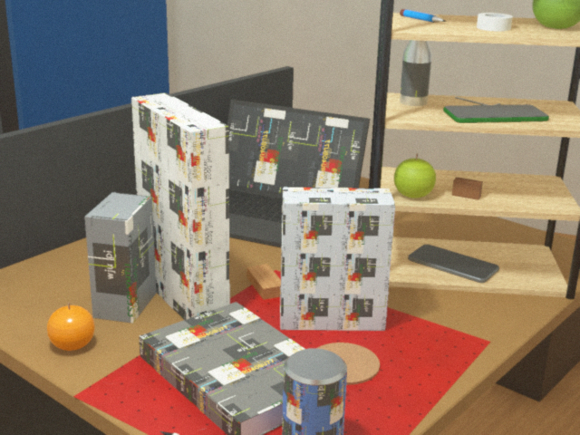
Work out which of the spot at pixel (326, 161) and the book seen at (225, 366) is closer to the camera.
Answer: The book seen at (225, 366).
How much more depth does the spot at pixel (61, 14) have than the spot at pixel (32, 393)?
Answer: About 1.27 metres.
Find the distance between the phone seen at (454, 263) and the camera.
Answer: About 1.42 metres.
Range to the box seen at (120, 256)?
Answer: About 1.20 metres.
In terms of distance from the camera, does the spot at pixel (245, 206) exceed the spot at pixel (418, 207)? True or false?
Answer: True.
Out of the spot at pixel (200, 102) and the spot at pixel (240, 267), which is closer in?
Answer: The spot at pixel (240, 267).
